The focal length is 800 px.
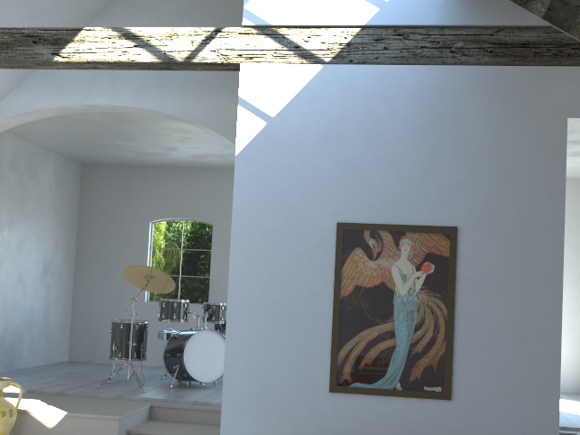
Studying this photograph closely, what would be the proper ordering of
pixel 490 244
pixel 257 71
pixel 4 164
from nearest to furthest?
pixel 490 244 < pixel 257 71 < pixel 4 164

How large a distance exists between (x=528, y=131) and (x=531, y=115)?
0.32ft

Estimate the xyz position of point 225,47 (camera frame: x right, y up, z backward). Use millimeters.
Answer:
(-415, 1100, -5221)

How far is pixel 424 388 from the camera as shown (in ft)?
15.8

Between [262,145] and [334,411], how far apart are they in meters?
1.72

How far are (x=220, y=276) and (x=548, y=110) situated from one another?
290 inches

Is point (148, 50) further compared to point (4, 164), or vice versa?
point (4, 164)

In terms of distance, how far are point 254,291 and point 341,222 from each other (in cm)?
69

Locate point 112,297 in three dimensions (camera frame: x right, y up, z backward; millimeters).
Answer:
(-2630, -1182, -11801)

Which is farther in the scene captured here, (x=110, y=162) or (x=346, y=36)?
(x=110, y=162)

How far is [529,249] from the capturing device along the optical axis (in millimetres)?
4809

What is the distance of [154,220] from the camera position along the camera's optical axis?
38.8ft

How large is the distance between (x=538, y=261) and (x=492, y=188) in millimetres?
518

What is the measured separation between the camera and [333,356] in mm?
4891

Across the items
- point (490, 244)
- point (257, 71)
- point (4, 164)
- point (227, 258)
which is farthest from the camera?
point (227, 258)

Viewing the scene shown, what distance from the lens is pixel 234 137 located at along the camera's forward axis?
6.45 metres

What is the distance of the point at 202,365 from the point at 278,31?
16.4 feet

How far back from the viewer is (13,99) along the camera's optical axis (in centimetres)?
675

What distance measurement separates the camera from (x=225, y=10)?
6576 millimetres

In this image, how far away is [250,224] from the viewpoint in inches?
199

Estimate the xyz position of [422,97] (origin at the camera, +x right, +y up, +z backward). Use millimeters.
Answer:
(823, 747, -4999)

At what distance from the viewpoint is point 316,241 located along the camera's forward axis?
16.4 ft

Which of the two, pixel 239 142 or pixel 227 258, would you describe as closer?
pixel 239 142
